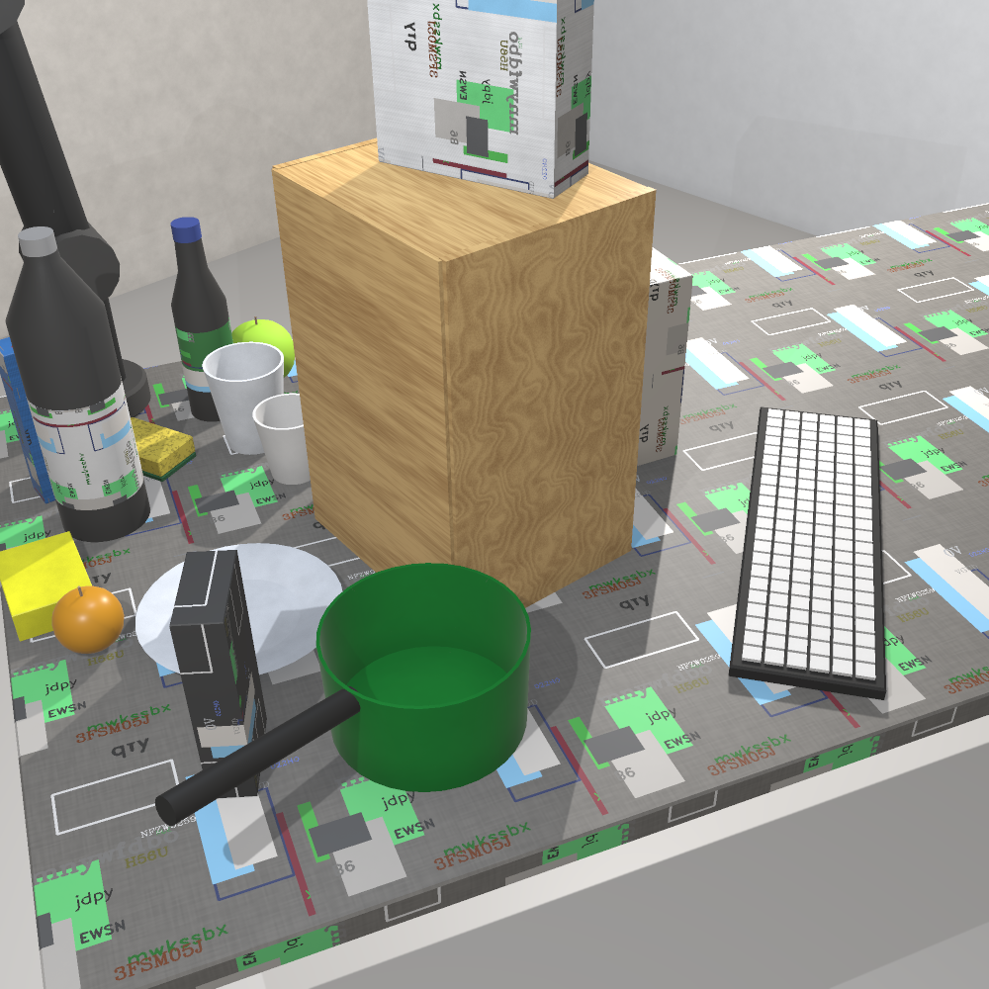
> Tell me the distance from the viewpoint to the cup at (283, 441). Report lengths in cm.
124 cm
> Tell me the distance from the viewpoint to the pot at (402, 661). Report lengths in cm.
105 cm
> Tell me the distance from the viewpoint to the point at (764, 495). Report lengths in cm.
122 cm
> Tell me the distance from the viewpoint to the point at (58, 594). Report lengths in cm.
109 cm
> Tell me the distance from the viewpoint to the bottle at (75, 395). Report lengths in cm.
110 cm
